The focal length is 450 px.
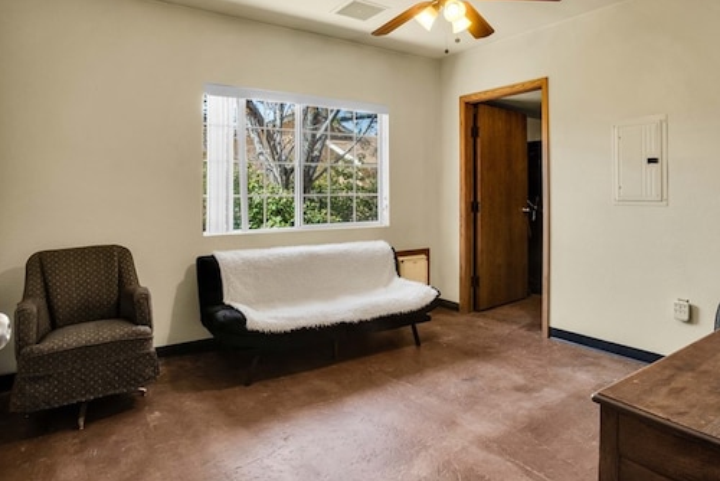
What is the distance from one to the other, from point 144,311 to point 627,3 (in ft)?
12.2

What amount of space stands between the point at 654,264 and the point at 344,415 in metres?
2.30

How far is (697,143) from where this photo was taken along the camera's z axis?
2.74m

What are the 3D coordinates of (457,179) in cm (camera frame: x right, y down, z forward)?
(98, -62, 447)

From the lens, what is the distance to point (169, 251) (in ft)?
11.1

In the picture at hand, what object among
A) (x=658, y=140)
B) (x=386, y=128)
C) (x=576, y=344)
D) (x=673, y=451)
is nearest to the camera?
(x=673, y=451)

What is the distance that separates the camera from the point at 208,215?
3680 mm

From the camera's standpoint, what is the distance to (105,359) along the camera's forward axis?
2482 millimetres

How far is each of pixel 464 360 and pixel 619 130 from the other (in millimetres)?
1997

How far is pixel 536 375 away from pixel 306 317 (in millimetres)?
1551

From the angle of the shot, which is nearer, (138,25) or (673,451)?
(673,451)

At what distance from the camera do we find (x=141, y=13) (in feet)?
10.3

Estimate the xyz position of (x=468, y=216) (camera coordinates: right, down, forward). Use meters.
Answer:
(1.08, -0.24, 4.43)

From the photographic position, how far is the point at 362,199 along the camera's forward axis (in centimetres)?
436

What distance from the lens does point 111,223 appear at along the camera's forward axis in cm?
317

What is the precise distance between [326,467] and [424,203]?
3.01 meters

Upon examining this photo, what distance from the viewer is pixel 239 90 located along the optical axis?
3.58 m

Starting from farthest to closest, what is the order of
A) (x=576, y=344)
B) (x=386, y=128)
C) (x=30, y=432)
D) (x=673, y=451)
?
1. (x=386, y=128)
2. (x=576, y=344)
3. (x=30, y=432)
4. (x=673, y=451)

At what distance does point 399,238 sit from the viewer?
4479 millimetres

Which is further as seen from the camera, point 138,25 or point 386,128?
point 386,128

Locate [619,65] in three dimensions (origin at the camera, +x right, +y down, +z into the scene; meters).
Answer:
(1.87, -1.26, 3.09)

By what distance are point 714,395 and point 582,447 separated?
1.27m

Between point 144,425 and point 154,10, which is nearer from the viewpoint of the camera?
point 144,425
